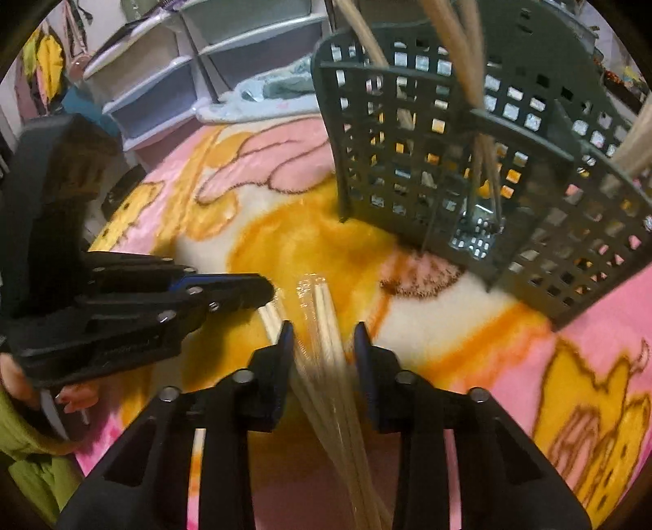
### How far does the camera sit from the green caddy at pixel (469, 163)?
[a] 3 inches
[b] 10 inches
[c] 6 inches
a

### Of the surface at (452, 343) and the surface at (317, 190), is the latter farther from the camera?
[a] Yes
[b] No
a

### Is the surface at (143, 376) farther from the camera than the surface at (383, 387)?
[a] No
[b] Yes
b

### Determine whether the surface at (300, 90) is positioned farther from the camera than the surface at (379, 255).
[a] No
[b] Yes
b

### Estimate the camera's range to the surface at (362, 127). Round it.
4 inches

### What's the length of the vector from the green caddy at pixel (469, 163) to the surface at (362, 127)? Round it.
2 inches

